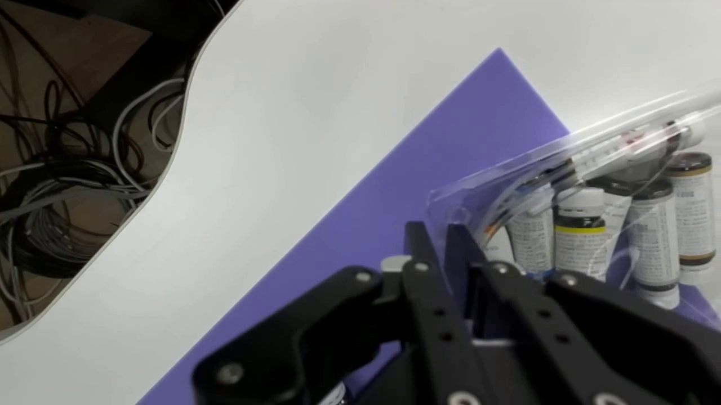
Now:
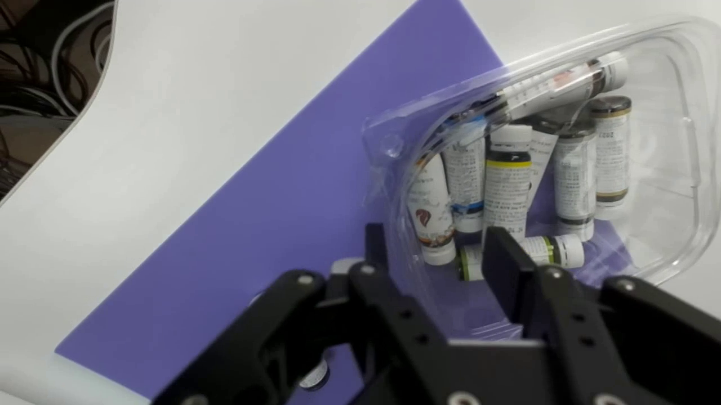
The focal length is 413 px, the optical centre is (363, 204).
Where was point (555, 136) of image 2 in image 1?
[629, 198]
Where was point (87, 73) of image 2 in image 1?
[144, 146]
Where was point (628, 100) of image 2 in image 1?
[708, 157]
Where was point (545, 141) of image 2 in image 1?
[618, 204]
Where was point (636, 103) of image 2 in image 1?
[715, 160]
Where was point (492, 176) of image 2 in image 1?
[563, 243]
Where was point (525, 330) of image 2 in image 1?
on the gripper
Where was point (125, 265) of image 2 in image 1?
[188, 343]
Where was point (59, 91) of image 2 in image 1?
[118, 163]
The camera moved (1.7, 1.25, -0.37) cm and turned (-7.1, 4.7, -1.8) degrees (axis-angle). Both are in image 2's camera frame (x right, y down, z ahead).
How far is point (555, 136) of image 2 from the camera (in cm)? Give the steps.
In image 1: (629, 198)
Lens distortion: small
With the camera's turn undone = (629, 198) rotated by (7.1, -4.7, 1.8) degrees = (586, 156)
Parallax in x = 586 - 555 = 31 px
Pixels from centre = 586 - 363 = 223 px
Depth = (focal length * move right - pixels from centre * move ahead) / parallax = (413 * 1.7 - 223 * (-0.37)) / 31 = (702.1 - (-82.51)) / 31 = 784.61 / 31 = 25.3 cm
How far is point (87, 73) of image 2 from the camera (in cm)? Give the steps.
In image 1: (144, 146)
Lens distortion: small
With the camera's turn undone = (144, 146) rotated by (7.1, -4.7, 1.8) degrees = (95, 80)
Parallax in x = 95 - 87 = 8 px, too small to triangulate
Depth by eye ~ 82.7 cm
